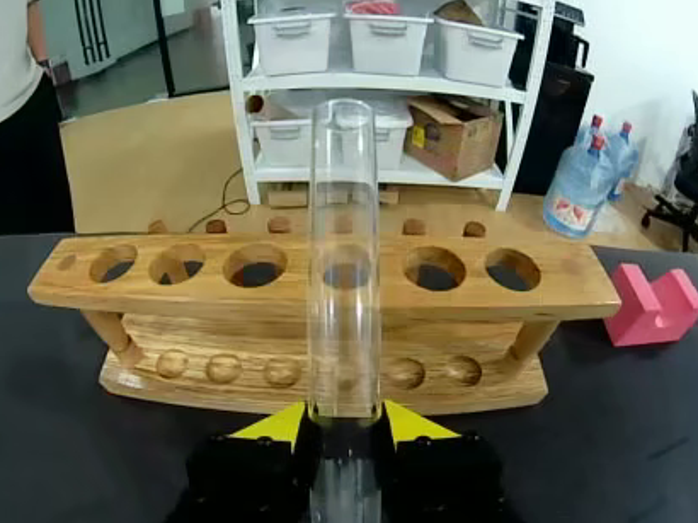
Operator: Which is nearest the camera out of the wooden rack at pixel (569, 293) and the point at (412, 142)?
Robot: wooden rack at pixel (569, 293)
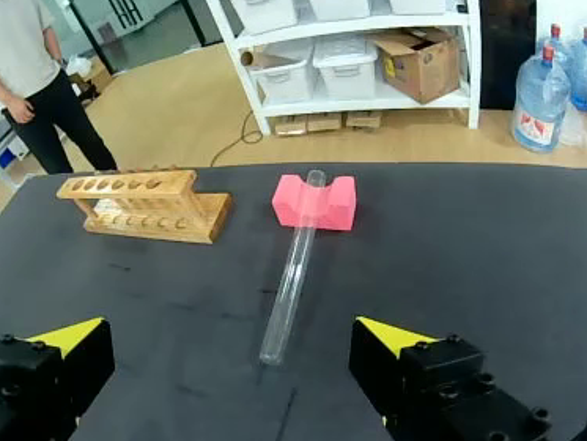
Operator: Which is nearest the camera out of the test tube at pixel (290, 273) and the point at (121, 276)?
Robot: test tube at pixel (290, 273)
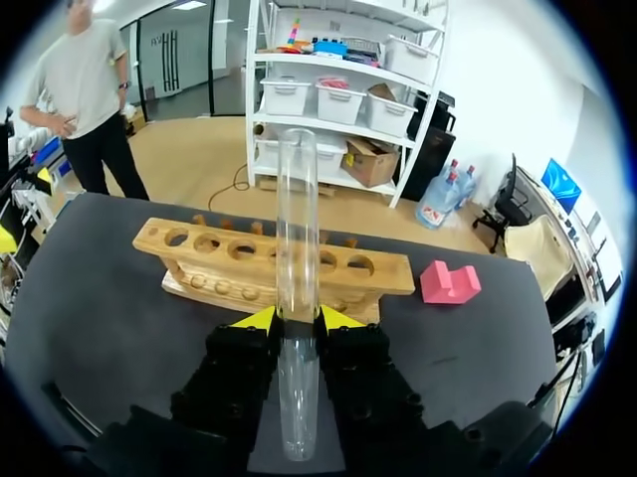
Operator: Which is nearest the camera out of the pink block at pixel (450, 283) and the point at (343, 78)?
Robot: pink block at pixel (450, 283)
